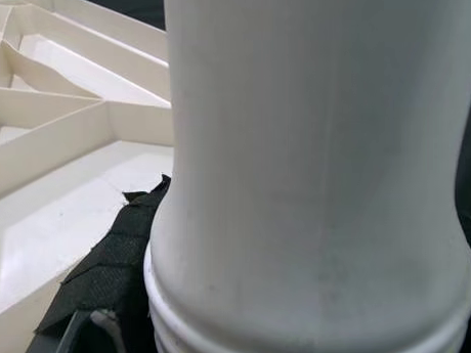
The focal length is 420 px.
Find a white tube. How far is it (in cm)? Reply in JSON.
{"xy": [310, 271], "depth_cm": 5.5}
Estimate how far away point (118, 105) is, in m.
0.317
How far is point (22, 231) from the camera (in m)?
0.242
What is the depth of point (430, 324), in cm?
5.8
